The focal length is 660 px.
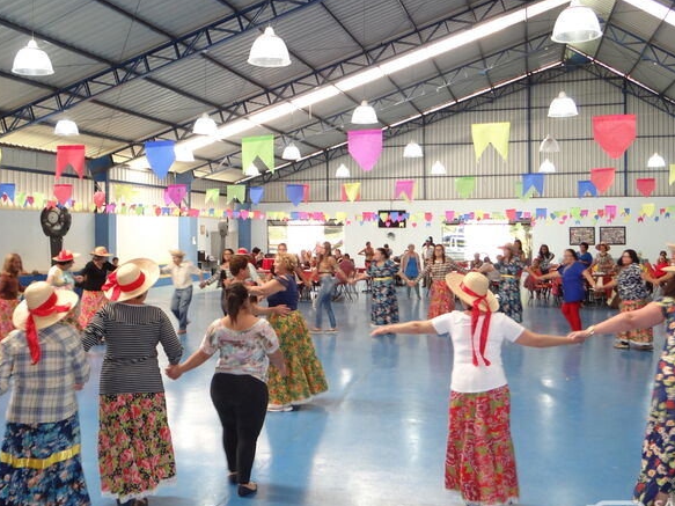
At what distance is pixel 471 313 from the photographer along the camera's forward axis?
11.2 ft

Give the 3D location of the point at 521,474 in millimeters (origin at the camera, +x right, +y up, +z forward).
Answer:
(1132, -1358, 4112)

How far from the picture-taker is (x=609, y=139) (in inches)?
307

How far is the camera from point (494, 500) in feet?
11.0

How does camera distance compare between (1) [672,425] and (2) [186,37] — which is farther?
(2) [186,37]

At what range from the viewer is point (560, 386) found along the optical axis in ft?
21.2

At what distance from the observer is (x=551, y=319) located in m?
11.9

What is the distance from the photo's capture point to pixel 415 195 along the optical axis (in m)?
23.7

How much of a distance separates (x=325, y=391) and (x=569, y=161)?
736 inches

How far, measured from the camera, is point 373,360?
783 cm

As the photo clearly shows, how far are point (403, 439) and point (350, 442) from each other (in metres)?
0.39

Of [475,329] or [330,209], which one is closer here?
[475,329]

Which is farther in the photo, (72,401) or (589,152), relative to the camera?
(589,152)

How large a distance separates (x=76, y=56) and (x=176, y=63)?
1.95 metres

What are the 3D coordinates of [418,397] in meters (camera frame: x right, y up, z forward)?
(0.74, -1.31, 6.04)

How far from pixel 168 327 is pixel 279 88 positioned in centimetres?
1365

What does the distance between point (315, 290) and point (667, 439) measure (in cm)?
1490

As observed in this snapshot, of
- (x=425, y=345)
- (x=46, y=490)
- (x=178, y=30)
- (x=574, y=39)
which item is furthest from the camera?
(x=178, y=30)

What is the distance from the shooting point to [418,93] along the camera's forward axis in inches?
801

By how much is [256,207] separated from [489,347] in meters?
23.1

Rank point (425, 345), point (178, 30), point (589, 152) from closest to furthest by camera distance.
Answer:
1. point (425, 345)
2. point (178, 30)
3. point (589, 152)

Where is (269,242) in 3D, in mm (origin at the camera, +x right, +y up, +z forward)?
(-2724, 423, 26277)

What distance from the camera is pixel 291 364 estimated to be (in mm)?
5704
